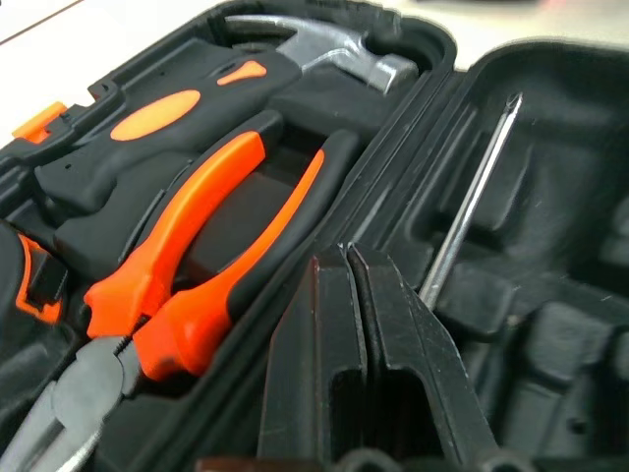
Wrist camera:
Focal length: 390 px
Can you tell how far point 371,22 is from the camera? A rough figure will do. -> about 18 cm
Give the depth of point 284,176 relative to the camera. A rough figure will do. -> about 14 cm
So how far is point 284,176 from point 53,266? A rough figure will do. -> about 8 cm
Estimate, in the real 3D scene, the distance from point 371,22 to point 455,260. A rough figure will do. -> about 13 cm
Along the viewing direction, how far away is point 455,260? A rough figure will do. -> about 11 cm
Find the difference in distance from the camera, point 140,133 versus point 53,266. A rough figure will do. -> about 2 cm
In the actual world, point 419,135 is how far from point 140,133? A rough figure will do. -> about 10 cm
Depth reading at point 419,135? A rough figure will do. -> about 13 cm
